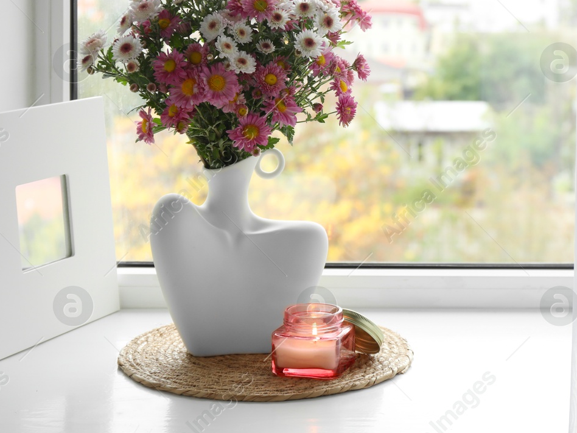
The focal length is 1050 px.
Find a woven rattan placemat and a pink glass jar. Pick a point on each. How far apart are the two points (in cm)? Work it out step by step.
Woven rattan placemat: at (246, 371), depth ~ 105.3 cm
Pink glass jar: at (312, 342), depth ~ 103.7 cm
Difference across the image ~ 7.6 cm
Depth difference = 105.3 - 103.7 = 1.6 cm
Distance = sqrt(difference across the image**2 + depth difference**2) = sqrt(7.6**2 + 1.6**2) = 7.8 cm
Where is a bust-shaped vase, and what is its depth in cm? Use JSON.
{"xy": [230, 262], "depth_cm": 107.0}
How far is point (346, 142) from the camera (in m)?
1.338
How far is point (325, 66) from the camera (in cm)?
106.2
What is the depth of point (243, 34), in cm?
102.1
